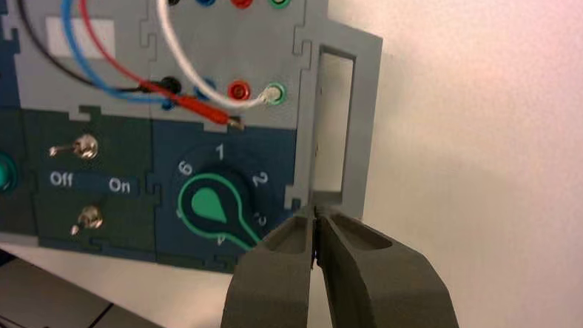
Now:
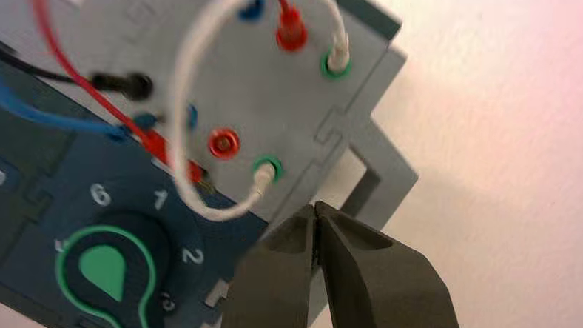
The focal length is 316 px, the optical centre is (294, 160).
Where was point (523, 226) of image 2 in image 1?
out of view
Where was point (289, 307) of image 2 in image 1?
on the gripper
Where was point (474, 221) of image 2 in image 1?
[540, 39]
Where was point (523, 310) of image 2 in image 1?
out of view
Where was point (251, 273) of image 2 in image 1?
on the gripper
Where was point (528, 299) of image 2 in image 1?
out of view
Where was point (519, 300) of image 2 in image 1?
out of view
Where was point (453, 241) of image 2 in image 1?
[519, 60]
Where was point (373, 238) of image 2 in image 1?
on the gripper
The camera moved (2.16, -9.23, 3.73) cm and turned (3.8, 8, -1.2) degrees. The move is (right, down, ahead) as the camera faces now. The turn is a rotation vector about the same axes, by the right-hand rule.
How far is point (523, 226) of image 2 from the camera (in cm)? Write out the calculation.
Match in image 1: out of view, so can't triangulate
Depth by eye ≈ 17.8 cm
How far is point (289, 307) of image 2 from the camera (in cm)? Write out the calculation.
Match in image 1: it moves with the camera, so can't triangulate
Depth by eye ≈ 7.0 cm
